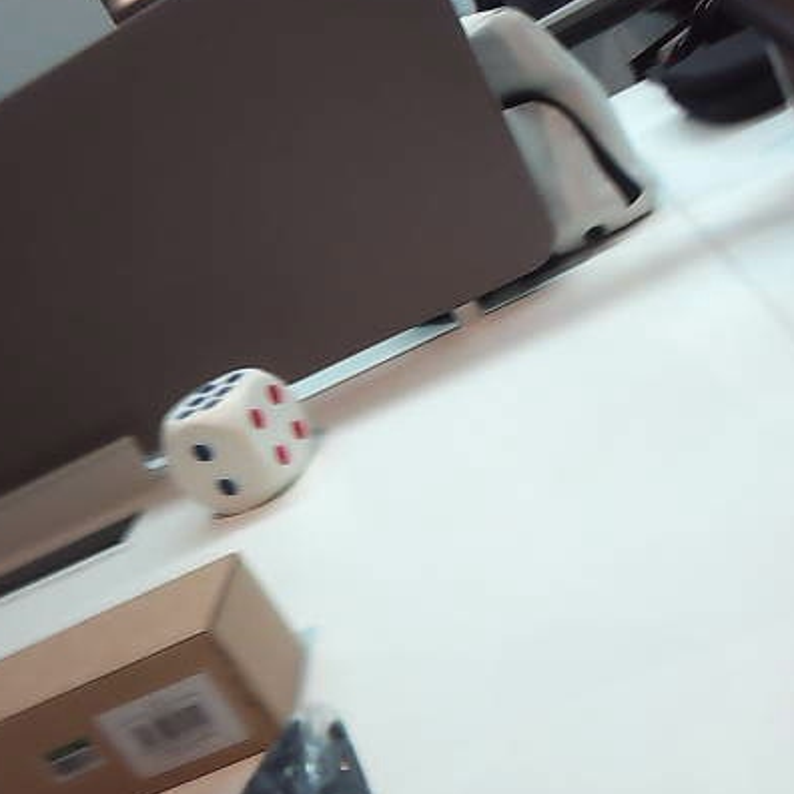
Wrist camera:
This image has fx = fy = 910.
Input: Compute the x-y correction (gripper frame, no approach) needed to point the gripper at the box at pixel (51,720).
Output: 15 cm left and 27 cm down
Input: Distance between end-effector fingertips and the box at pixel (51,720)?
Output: around 38 cm
